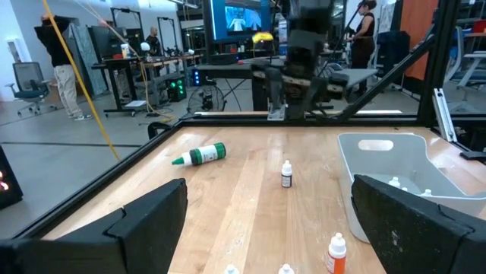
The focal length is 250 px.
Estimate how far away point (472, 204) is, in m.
0.256
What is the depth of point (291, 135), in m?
0.679
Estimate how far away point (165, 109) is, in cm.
429.5
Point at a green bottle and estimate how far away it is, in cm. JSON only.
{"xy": [205, 154], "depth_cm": 54.1}
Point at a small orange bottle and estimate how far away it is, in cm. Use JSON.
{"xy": [336, 254], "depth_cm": 26.0}
